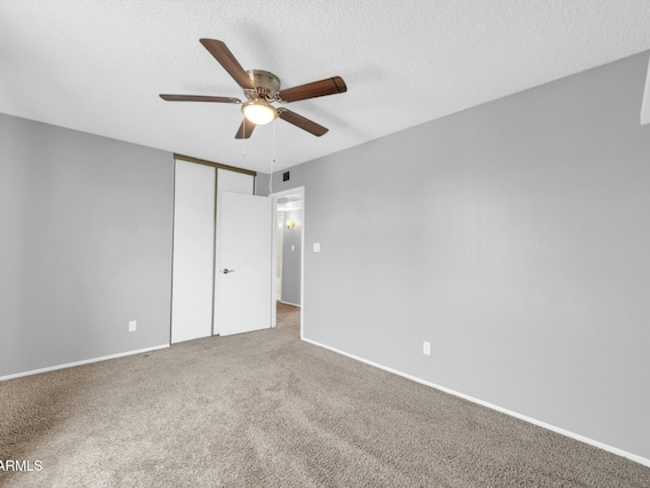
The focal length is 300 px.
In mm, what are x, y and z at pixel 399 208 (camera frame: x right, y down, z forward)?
(784, -374, 3135)

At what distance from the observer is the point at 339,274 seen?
3724 mm

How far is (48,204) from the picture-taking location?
306cm

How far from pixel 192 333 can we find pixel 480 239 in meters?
3.70

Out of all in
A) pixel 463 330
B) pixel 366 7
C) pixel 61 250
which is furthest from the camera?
pixel 61 250

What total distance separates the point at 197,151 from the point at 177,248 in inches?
51.2

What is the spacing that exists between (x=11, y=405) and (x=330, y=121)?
11.8 ft

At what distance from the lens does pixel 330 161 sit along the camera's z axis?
3.90 m

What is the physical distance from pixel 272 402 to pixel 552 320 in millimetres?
2236

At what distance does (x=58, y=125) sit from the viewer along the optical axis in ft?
10.2

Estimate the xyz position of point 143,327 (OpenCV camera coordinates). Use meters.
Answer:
(-2.22, 1.02, 3.64)

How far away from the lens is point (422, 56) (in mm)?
1980

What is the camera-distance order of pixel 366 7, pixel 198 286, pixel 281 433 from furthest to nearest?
pixel 198 286 → pixel 281 433 → pixel 366 7

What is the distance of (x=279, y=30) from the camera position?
1.76m

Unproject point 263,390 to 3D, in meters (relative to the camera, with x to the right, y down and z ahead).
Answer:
(-0.55, 1.31, 2.66)

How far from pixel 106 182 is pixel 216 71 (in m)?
2.18

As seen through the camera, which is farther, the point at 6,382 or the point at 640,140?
the point at 6,382

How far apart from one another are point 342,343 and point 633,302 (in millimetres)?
2654

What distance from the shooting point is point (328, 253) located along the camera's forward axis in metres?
3.88

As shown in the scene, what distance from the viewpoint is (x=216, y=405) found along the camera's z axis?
240 centimetres

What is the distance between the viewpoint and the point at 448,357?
2.70m

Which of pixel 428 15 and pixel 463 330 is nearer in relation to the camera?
pixel 428 15

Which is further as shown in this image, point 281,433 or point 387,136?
point 387,136
